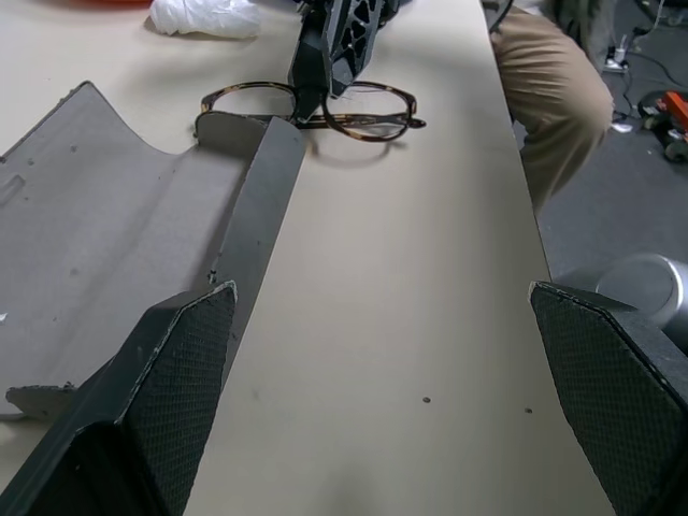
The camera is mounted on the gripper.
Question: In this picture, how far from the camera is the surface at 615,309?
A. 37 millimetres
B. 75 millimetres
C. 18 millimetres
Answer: B

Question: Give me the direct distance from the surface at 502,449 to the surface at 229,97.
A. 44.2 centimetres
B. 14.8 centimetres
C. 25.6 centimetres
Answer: C

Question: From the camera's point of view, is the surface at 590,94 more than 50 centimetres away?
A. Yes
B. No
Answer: A

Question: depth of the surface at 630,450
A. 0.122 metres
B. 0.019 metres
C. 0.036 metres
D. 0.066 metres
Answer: D

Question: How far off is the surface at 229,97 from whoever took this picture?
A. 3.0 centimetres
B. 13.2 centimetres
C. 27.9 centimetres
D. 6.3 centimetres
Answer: C

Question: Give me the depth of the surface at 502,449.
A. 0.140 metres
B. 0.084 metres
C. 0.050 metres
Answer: A

